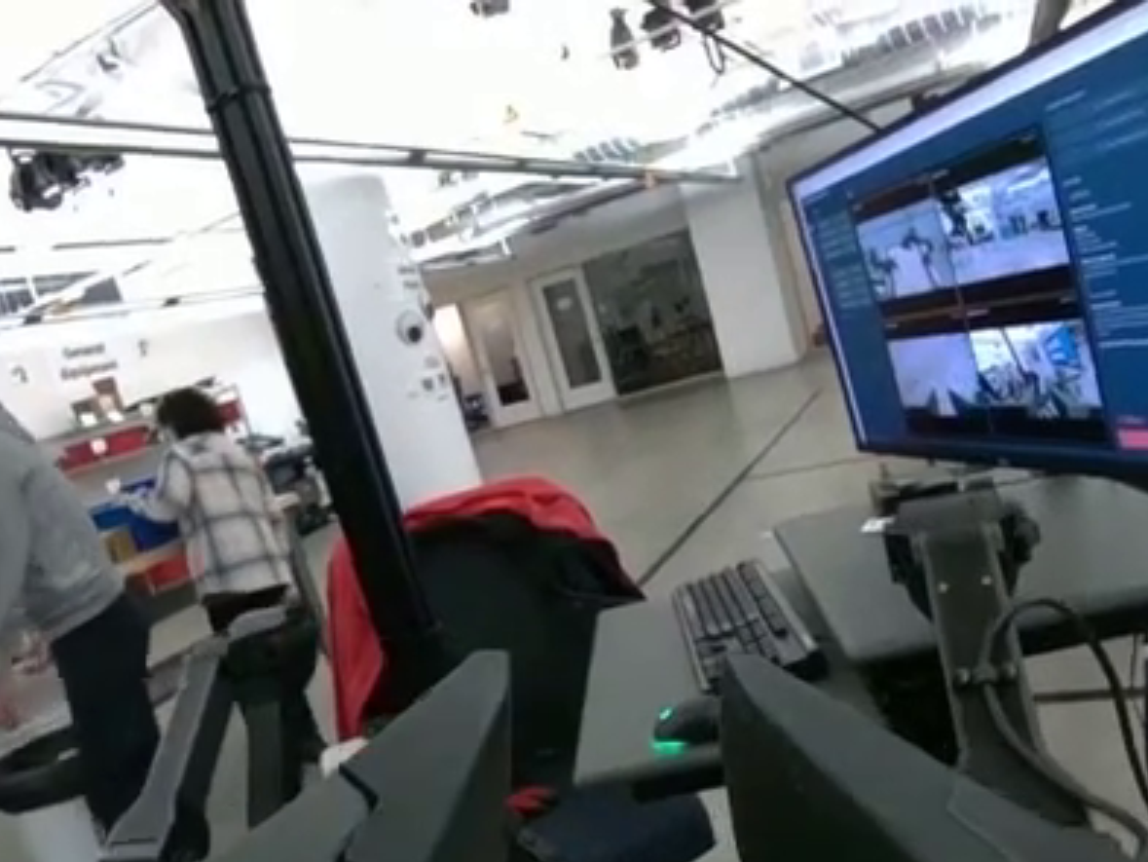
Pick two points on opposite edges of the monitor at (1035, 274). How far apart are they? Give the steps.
Real span ~ 41.8 cm
Endpoints: (995, 70), (1075, 471)
Apparent span = sqrt((1075 - 995)**2 + (471 - 70)**2) = 409 px
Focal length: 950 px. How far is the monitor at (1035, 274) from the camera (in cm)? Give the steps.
Depth = focal length * real span / apparent span = 950 * 41.8 / 409 = 97.1 cm
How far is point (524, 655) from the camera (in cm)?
180.4
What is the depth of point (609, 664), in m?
1.388
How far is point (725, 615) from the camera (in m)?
1.385
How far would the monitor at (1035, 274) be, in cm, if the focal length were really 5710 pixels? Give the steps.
Depth = focal length * real span / apparent span = 5710 * 41.8 / 409 = 583.6 cm
